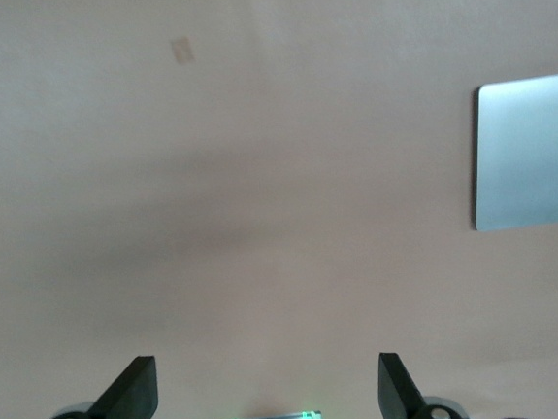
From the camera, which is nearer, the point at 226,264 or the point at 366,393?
the point at 226,264

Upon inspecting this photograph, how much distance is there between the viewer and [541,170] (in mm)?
522

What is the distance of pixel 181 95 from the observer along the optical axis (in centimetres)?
51.5

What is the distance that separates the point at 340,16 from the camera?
477 millimetres

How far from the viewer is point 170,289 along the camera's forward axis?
61.2 centimetres

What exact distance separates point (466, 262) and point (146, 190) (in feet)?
1.652

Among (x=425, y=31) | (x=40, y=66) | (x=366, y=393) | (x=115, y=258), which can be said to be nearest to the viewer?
(x=425, y=31)

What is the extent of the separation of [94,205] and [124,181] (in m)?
0.063

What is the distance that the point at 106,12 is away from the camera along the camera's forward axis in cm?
48.7

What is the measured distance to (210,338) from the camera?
0.640m

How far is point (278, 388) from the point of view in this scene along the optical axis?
2.198 ft

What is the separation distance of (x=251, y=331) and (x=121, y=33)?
1.578 feet

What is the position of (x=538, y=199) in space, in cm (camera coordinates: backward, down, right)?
(-53.6, -1.4, 38.1)

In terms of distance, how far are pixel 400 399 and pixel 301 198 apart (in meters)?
0.448

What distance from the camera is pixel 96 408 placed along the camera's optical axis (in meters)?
0.116

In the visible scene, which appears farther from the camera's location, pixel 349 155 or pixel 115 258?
pixel 115 258

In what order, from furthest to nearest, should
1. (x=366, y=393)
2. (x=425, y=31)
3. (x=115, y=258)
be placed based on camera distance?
(x=366, y=393) → (x=115, y=258) → (x=425, y=31)

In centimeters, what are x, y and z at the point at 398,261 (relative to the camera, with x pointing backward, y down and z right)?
(-58.1, 8.1, 18.7)

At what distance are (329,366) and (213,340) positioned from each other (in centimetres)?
20.7

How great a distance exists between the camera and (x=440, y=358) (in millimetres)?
637

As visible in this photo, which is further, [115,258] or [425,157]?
[115,258]

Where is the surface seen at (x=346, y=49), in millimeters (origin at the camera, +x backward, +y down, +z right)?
(-488, -208, 88)

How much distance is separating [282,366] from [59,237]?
422mm
